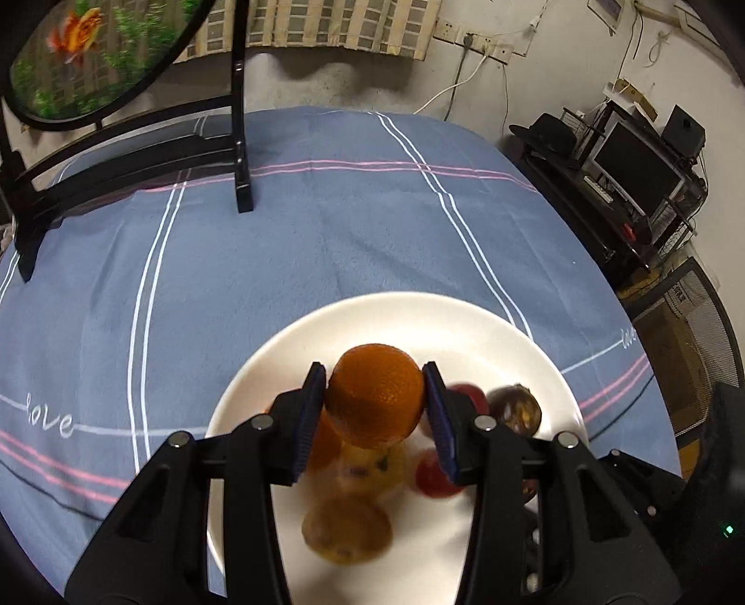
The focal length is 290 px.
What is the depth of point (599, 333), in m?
0.24
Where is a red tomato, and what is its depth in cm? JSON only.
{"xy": [430, 480], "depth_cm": 13.3}
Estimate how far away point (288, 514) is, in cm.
12.5
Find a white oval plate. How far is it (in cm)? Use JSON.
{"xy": [471, 345], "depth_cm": 20.0}
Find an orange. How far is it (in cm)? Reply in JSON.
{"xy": [373, 402], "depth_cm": 10.2}
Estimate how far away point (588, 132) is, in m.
0.84
